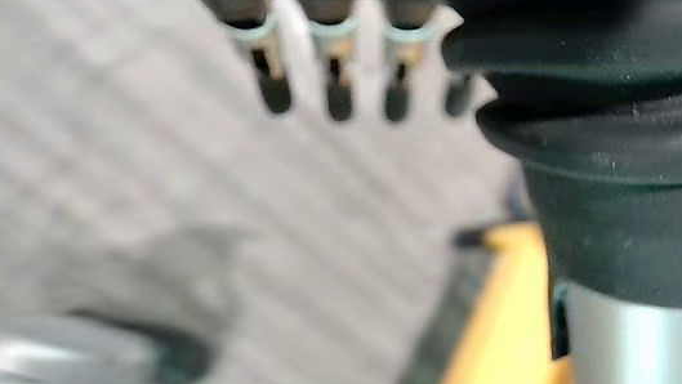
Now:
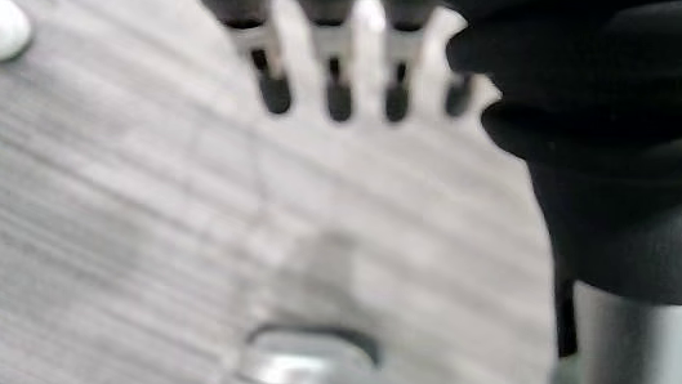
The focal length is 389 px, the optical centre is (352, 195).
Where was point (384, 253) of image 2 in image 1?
[249, 260]
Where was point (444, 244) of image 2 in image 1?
[312, 263]
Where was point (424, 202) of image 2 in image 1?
[304, 219]
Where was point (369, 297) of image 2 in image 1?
[219, 302]
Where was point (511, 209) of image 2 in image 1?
[383, 244]
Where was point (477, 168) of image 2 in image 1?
[363, 198]
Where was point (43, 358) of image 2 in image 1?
out of view
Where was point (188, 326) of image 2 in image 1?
out of view
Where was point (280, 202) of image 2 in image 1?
[146, 181]
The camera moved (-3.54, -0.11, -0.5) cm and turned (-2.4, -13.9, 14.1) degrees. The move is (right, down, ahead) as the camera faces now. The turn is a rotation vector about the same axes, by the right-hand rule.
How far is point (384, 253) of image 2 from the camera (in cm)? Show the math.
Match in image 1: (249, 260)
Lens distortion: small
With the camera's turn undone = (249, 260) rotated by (2.4, 13.9, -14.1) degrees = (361, 253)
Parallax in x = 361 - 384 = -23 px
Pixels from centre = 361 - 352 = 9 px
Depth = (focal length * move right - pixels from centre * move ahead) / parallax = (389 * (-3.54) - 9 * (-0.5)) / (-23) = (-1377.06 - (-4.5)) / (-23) = -1372.56 / (-23) = 59.7 cm
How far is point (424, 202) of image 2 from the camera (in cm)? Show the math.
Match in image 1: (304, 219)
Lens distortion: small
With the camera's turn undone = (304, 219) rotated by (2.4, 13.9, -14.1) degrees = (403, 202)
Parallax in x = 403 - 424 = -21 px
Pixels from centre = 403 - 352 = 51 px
Depth = (focal length * move right - pixels from centre * move ahead) / parallax = (389 * (-3.54) - 51 * (-0.5)) / (-21) = (-1377.06 - (-25.5)) / (-21) = -1351.56 / (-21) = 64.4 cm
